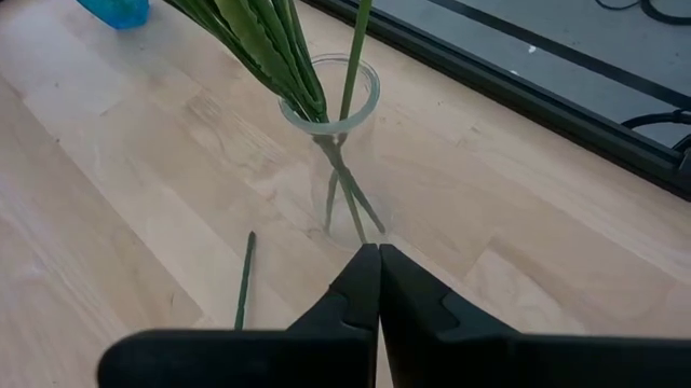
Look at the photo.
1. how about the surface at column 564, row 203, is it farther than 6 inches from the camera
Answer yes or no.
yes
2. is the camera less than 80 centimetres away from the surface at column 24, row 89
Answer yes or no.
yes
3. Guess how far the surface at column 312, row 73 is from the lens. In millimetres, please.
149 millimetres
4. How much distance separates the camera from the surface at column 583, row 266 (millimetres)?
245 millimetres
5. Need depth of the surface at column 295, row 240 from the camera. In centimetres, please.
27.7 centimetres
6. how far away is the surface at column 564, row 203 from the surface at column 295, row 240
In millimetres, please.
211 millimetres
